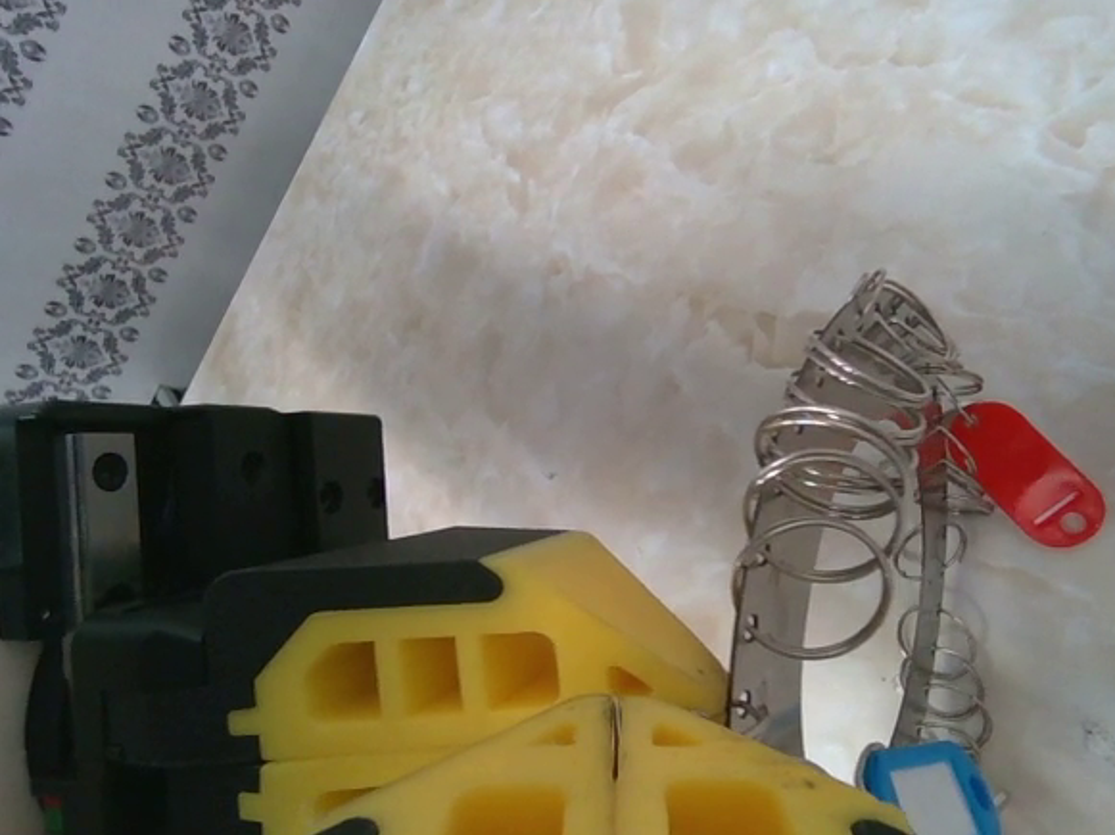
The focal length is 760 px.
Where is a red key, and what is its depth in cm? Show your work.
Position in the image: (1027, 478)
Endpoints: (971, 421), (1089, 539)
Size in the image = sqrt((1089 - 971)^2 + (539 - 421)^2) = 167 px
Actual size: about 4.6 cm
Depth = focal length * actual size / size in the image = 760 * 4.6 / 167 = 20.9 cm
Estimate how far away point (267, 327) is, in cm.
58.4
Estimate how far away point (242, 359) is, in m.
0.596
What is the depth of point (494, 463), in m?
0.376
